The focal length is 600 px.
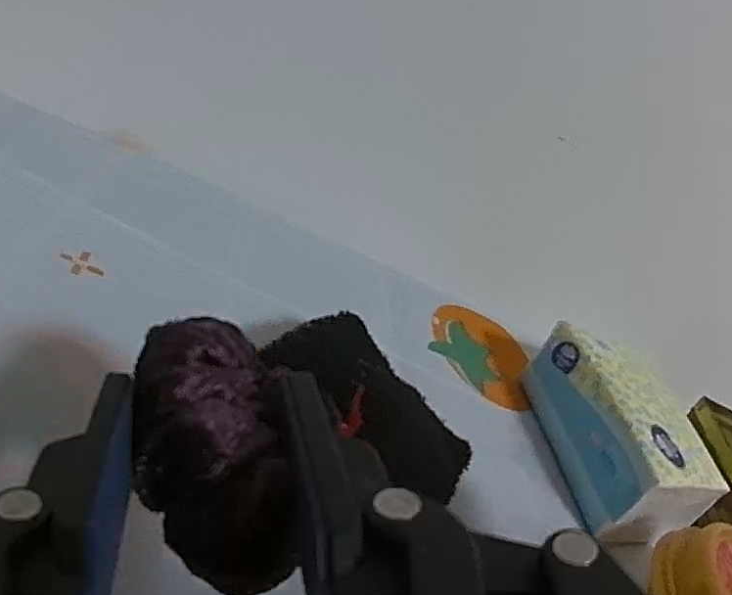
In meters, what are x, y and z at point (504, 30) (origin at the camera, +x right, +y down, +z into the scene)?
(0.092, -0.157, 0.335)

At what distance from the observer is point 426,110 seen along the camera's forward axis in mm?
359

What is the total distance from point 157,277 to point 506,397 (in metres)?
0.217

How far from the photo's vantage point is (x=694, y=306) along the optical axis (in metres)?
0.451

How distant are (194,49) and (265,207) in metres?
0.113

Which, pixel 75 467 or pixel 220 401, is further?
pixel 220 401

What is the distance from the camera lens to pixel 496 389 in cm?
36.1

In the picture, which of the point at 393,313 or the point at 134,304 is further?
the point at 393,313

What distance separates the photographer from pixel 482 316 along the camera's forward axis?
431 millimetres

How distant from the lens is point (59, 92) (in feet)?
1.075

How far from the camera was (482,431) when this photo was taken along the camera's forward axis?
0.317 metres

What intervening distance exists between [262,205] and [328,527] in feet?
1.071

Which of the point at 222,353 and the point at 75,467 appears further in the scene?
the point at 222,353

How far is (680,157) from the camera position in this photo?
0.383 metres

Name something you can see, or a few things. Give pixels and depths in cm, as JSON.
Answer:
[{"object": "purple scrunchie", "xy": [210, 434], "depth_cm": 10.0}]

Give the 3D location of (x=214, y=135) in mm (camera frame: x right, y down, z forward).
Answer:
(-93, -102, 356)

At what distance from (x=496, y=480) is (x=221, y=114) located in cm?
26.4

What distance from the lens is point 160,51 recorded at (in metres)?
0.323
